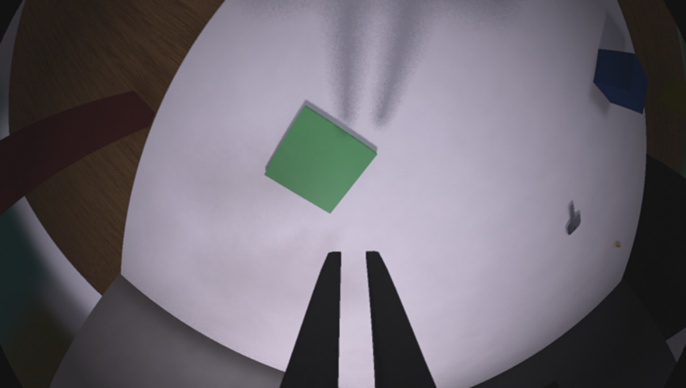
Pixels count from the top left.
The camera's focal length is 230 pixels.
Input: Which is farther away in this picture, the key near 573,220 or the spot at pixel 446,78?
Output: The key near 573,220 sits farther back.
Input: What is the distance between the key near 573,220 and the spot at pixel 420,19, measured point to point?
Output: The distance is about 24.1 cm.
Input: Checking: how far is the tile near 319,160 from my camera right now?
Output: 13.5 cm.
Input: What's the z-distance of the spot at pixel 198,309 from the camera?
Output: 23.0 cm from the camera.
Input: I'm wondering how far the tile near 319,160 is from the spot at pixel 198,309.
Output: 25.5 cm or so.
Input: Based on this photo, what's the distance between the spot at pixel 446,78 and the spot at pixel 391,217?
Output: 9.8 cm or so.
